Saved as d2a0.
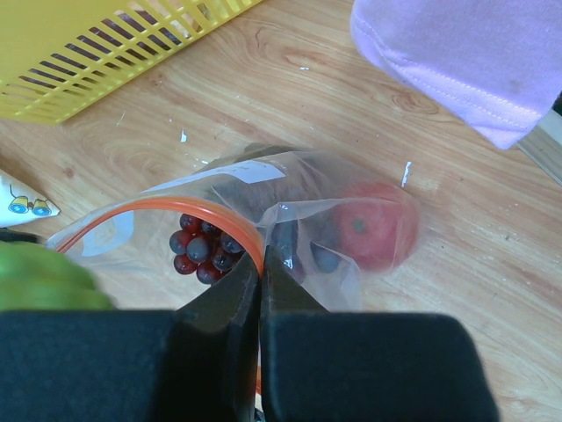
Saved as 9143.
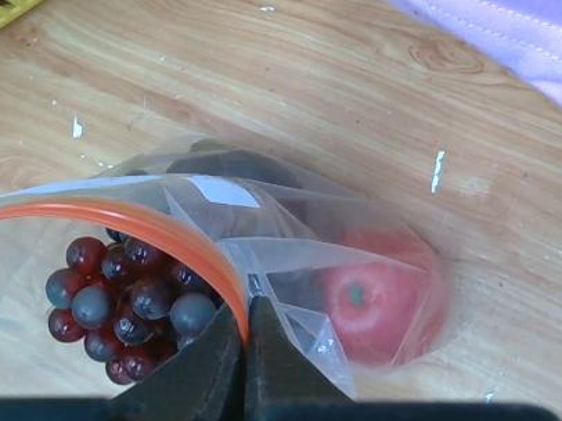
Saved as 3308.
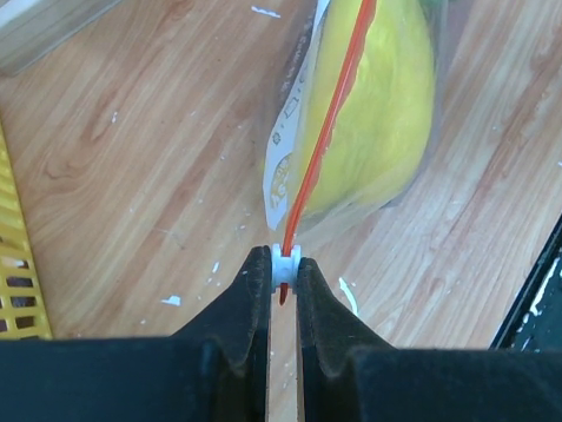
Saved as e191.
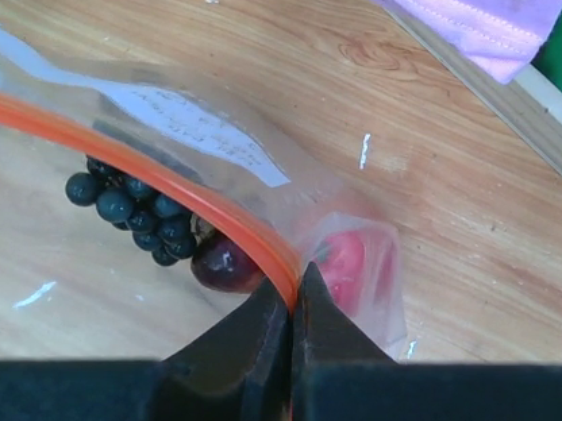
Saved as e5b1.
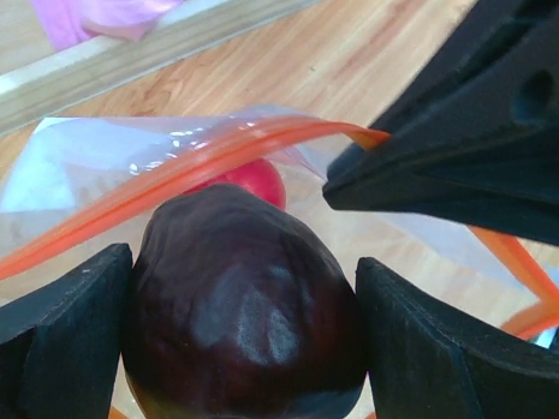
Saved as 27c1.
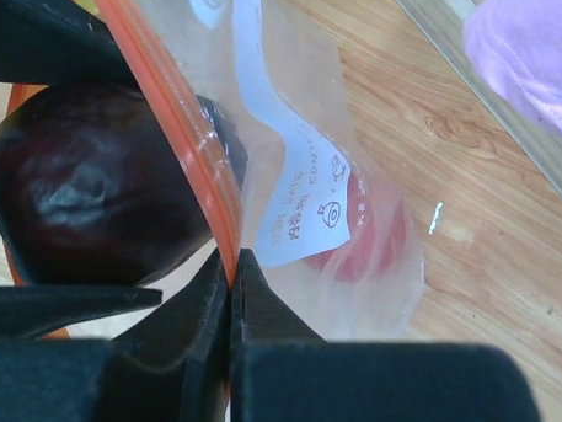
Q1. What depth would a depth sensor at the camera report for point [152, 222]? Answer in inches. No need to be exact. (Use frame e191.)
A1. 12 inches.

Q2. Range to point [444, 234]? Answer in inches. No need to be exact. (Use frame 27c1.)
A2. 15 inches.

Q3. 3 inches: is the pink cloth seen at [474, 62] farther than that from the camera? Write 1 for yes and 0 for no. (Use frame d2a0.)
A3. 1

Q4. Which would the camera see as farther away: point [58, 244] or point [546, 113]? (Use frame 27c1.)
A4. Point [546, 113].

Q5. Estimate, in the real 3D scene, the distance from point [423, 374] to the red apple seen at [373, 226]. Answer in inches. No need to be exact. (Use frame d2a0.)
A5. 12 inches.

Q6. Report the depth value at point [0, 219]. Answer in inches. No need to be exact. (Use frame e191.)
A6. 15 inches.

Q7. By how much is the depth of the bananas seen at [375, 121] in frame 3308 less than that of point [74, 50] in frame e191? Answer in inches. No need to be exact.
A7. 7 inches.

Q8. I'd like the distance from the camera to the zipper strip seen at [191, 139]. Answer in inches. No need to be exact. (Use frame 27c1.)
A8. 4 inches.

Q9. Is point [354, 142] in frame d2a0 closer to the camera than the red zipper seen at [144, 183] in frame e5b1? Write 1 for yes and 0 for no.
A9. 0

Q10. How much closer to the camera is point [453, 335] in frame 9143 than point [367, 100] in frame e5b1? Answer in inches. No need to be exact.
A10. 5 inches.

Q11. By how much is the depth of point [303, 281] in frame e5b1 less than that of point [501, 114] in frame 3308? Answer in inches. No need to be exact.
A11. 10 inches.

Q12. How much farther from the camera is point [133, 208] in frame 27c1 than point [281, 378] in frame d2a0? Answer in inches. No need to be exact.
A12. 4 inches.

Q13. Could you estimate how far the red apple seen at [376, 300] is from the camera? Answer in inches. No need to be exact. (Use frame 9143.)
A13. 12 inches.

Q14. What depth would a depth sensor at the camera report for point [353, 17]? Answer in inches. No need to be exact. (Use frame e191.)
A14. 15 inches.

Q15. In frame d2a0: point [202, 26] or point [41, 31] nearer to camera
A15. Point [41, 31].

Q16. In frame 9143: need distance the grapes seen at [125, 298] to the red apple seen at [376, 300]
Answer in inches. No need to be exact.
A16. 5 inches.

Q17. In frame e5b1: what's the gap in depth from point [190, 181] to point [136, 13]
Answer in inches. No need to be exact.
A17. 4 inches.

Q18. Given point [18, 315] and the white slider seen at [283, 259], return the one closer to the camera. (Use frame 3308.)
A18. The white slider seen at [283, 259].

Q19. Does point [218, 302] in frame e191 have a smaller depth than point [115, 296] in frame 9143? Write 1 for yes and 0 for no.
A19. 0

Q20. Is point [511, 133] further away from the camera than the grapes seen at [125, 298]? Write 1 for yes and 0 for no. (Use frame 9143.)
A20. 1

